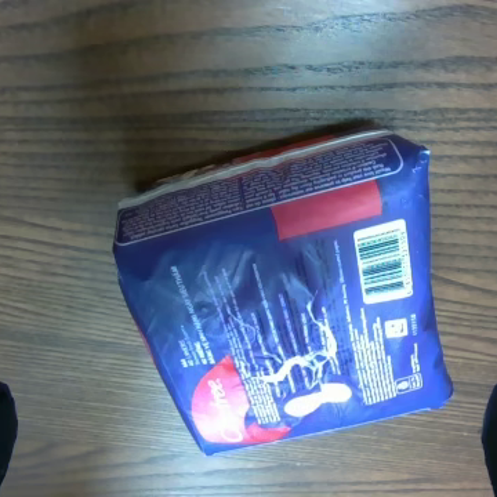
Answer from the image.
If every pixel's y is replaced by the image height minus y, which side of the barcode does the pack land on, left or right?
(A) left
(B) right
A
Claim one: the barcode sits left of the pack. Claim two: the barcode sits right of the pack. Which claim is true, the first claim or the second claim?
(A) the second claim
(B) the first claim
A
